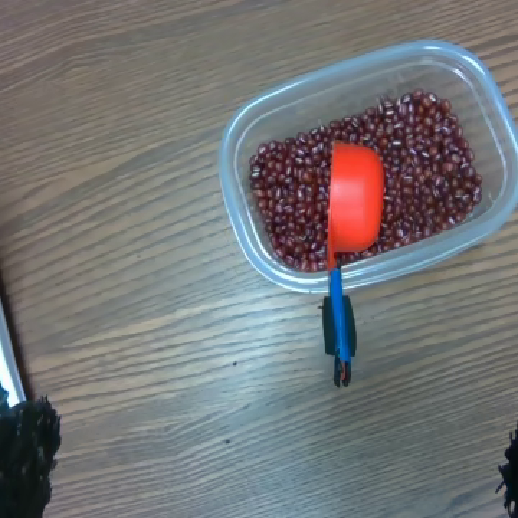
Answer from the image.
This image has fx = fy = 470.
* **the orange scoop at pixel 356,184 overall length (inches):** 2.3
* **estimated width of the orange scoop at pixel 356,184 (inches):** 1.2
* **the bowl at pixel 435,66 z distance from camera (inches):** 10.5
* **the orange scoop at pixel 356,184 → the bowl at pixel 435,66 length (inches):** 3.4
